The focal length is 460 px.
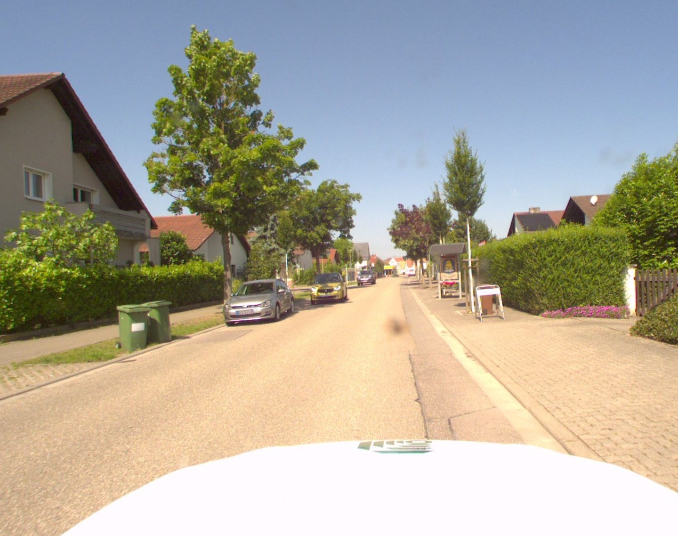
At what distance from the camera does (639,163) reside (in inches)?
564

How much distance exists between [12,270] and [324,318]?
914 centimetres

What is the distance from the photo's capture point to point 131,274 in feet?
65.0

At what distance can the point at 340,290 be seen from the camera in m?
23.1

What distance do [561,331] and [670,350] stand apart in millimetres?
2755

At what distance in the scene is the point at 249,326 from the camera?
48.5ft

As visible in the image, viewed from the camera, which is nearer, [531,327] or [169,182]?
[531,327]

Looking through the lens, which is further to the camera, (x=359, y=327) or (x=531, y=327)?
(x=359, y=327)

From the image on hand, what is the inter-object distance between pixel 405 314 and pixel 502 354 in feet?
26.2

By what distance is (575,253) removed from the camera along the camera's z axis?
473 inches

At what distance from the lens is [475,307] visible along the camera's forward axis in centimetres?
1279

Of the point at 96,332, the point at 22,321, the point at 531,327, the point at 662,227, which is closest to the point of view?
the point at 531,327

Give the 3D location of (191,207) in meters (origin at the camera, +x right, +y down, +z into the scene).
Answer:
(-5.72, -2.39, 19.04)

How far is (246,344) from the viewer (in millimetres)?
10820

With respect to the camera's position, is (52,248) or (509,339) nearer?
(509,339)

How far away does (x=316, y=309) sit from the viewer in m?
19.9

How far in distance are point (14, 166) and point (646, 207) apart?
22.3 metres

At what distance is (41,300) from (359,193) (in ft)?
97.8

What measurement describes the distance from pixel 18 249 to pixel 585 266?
17475 mm

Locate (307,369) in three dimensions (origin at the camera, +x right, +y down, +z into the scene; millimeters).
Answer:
(-454, 1590, 7341)

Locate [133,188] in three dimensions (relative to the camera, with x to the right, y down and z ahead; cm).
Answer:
(-1027, -400, 2463)

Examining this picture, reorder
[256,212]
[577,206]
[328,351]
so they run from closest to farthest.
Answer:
[328,351] → [256,212] → [577,206]

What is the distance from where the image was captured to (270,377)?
274 inches
